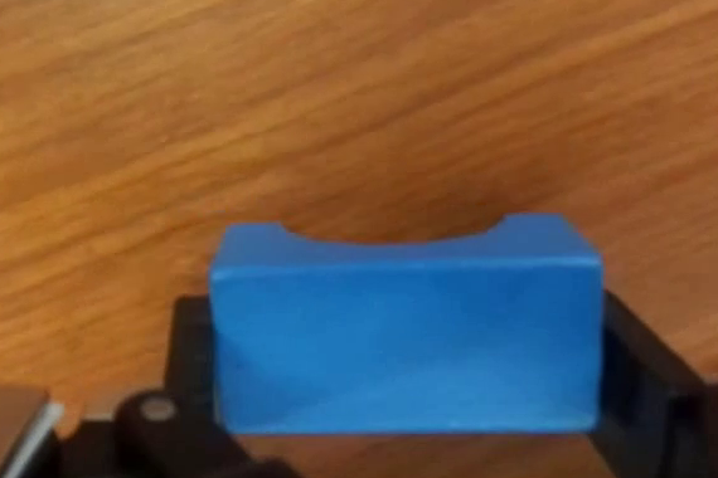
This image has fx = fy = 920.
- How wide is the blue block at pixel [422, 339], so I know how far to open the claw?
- I'd estimate 3.1 cm.
